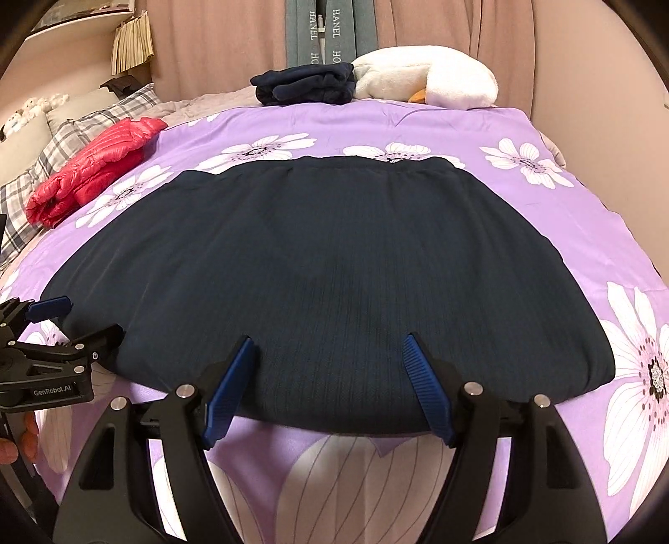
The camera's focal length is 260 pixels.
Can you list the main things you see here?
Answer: Bed, floral bedding, dark garment, folded dark cloth, plush toys, red puffy item, pillows, curtains, gripper
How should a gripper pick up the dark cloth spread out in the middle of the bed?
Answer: Pinch it gently by an edge and lift slowly so the fabric doesn't snag or bunch up.
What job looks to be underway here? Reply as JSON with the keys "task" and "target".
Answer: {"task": "folding laundry", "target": "dark garment laid flat on the bed"}
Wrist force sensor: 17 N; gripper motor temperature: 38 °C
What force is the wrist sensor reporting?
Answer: 17 N
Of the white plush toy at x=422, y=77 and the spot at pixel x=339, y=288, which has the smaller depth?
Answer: The spot at pixel x=339, y=288.
